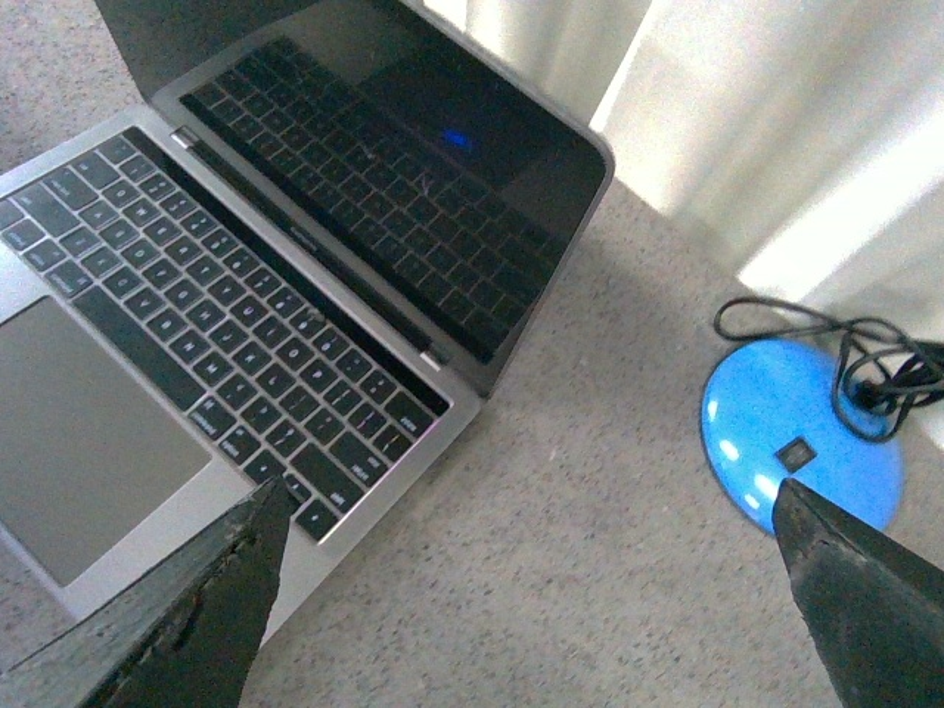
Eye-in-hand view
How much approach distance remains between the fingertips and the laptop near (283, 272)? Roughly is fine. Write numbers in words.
twenty-six centimetres
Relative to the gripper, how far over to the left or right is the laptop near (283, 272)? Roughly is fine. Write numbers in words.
left by twelve centimetres
